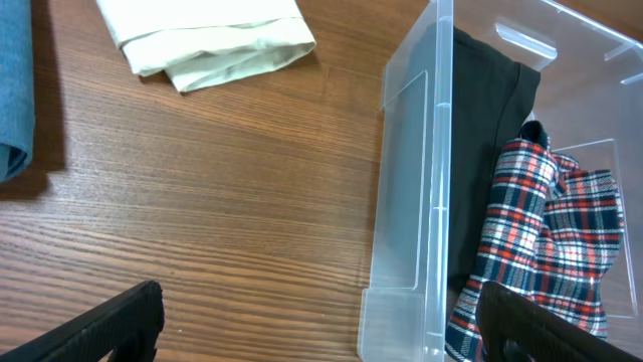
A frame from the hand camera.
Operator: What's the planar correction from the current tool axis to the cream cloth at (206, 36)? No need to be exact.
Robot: Go 11 centimeters left and 6 centimeters up.
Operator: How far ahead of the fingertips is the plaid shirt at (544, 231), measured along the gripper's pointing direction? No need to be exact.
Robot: About 22 centimeters, forward only.
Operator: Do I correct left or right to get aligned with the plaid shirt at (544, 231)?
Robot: I'm going with right.
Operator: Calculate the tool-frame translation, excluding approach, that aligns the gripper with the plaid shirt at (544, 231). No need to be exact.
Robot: Shift 23 centimeters right and 13 centimeters down.
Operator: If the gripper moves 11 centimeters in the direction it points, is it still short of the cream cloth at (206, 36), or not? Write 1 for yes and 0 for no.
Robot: 1
